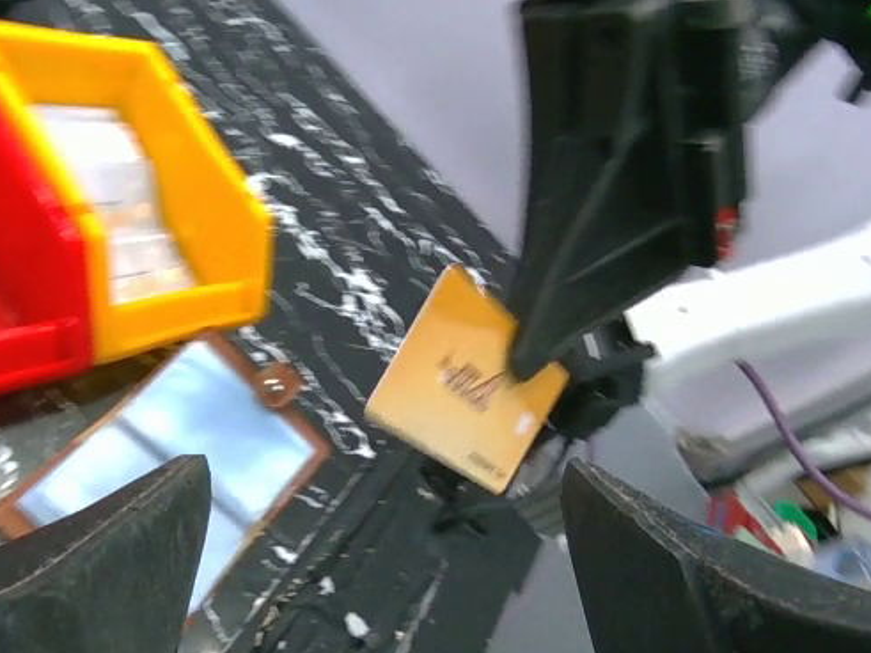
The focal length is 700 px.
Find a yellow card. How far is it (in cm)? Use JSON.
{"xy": [447, 396], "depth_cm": 23.2}
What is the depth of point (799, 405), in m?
0.740
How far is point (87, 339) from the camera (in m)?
0.340
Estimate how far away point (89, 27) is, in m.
0.525
